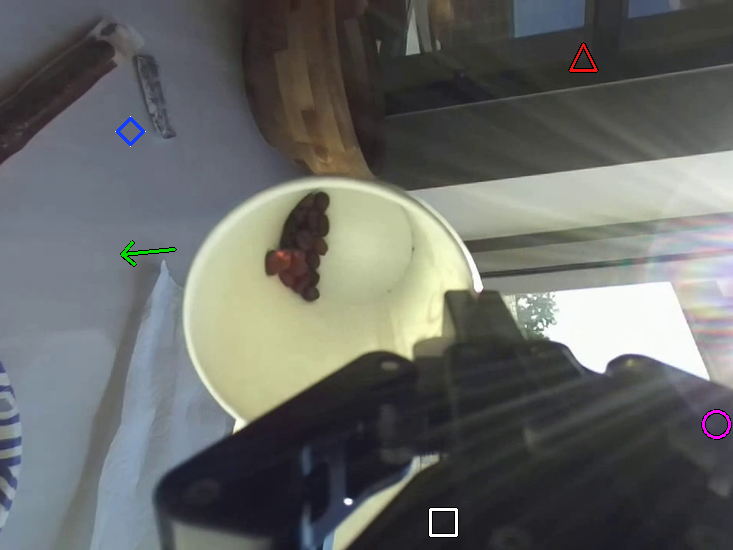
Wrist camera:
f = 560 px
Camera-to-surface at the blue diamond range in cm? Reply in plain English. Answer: In this image, the depth of the surface at the blue diamond is roughly 49 cm.
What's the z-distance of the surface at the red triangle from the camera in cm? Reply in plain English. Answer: The distance from the camera to the surface at the red triangle is 102 cm.
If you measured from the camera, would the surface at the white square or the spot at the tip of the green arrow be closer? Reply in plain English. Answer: The surface at the white square and the spot at the tip of the green arrow differ in depth, and the closer of them is the surface at the white square.
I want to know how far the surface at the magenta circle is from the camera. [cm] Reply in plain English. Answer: The camera is separated from the surface at the magenta circle by 10 cm.
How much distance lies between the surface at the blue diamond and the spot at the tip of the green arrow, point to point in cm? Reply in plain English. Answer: distance from the surface at the blue diamond to the spot at the tip of the green arrow is roughly 11 cm
